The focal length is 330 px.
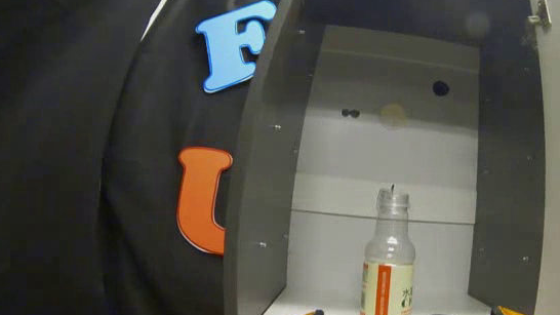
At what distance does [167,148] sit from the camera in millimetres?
889

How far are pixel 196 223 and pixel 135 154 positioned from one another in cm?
28.5

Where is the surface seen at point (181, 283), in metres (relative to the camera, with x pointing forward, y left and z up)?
(0.791, 0.291, -0.354)

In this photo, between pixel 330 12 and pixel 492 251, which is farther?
pixel 330 12

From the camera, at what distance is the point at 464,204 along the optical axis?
0.534 metres

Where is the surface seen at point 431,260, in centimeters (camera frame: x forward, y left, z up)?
(52.4, -26.3, -21.7)

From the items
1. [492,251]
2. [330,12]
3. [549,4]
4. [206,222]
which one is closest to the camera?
[549,4]

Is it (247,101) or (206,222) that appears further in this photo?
(206,222)

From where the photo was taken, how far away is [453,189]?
544mm

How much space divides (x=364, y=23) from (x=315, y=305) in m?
0.610

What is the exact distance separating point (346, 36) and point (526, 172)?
1.611 feet

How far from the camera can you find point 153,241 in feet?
2.715

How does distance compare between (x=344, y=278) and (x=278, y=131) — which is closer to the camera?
(x=278, y=131)

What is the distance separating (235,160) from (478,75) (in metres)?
0.557

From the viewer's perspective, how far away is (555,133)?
277 mm

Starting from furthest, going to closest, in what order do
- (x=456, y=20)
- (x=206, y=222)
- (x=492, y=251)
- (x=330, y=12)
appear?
1. (x=206, y=222)
2. (x=330, y=12)
3. (x=456, y=20)
4. (x=492, y=251)

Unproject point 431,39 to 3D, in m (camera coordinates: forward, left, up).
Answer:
(0.626, -0.310, 0.303)

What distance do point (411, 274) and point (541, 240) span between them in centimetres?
16.6

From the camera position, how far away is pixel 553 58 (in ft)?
0.936

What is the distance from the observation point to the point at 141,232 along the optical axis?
2.745 feet

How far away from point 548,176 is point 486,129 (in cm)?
25.1

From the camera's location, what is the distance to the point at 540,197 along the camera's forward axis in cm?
29.9

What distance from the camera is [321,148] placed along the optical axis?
605 millimetres
